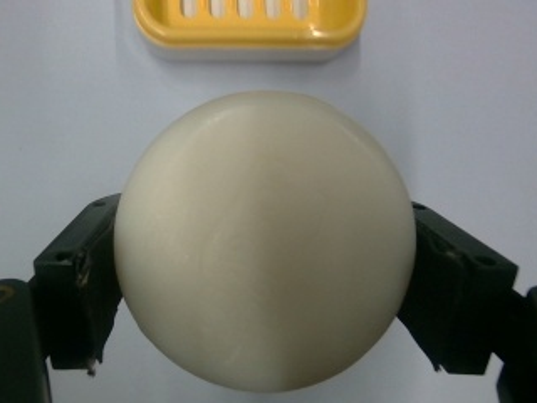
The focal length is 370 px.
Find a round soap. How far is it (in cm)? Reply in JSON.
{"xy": [264, 222], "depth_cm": 5.9}
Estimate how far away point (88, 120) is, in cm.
22.4
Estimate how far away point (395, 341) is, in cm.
24.3
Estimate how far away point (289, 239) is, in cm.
5.9
